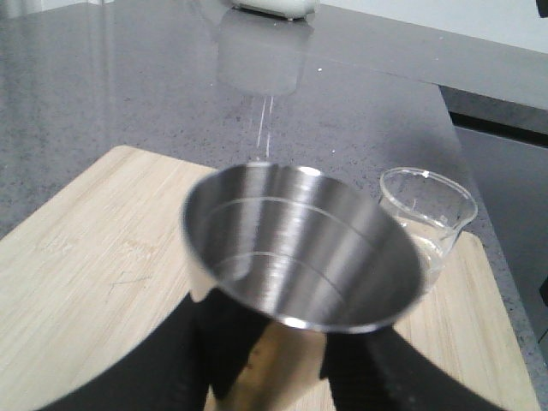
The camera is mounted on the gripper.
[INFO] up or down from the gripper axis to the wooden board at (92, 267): down
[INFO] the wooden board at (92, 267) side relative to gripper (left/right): left
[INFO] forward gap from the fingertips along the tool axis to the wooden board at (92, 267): 10 centimetres
